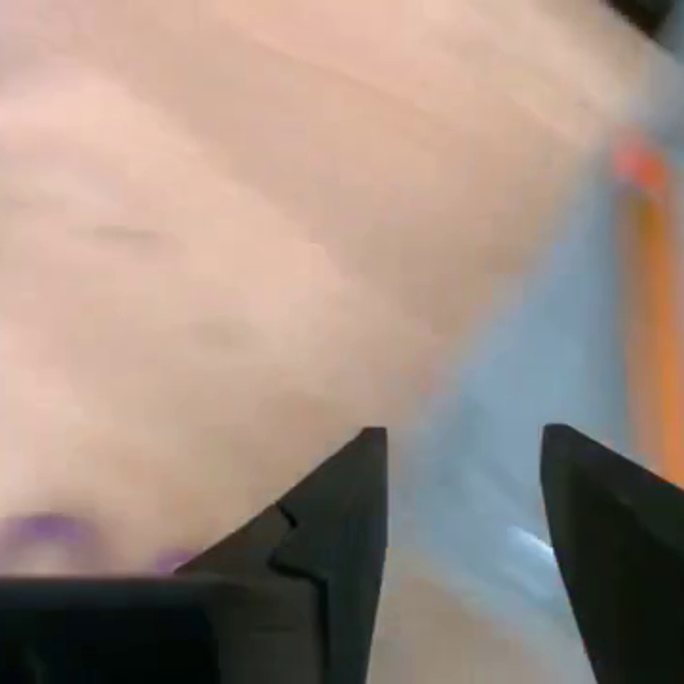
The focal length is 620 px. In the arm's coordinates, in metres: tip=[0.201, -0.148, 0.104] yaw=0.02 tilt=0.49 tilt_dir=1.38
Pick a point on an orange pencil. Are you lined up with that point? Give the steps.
Orange pencil: pixel (658, 325)
Going straight down, the gripper lands at: (397, 432)
Error right in the picture: about 0.105 m
Error up in the picture: about 0.043 m
Picture right, in the arm's axes = (cos(yaw), sin(yaw)) = (cos(0.02), sin(0.02)) = (1.000, 0.020)
Picture up, in the arm's axes = (-sin(yaw), cos(yaw)) = (-0.020, 1.000)
Move = error right * picture right + error up * picture up = 0.105 * (1.000, 0.020) + 0.043 * (-0.020, 1.000) = (0.104, 0.045) m
Target = tip + move = (0.201, -0.148) + (0.104, 0.045) = (0.305, -0.103) m
Distance to move = sqrt(0.104^2 + 0.045^2) = 0.113 m
Lined up (within 0.02 m)? 0.113 >= 0.02, so no
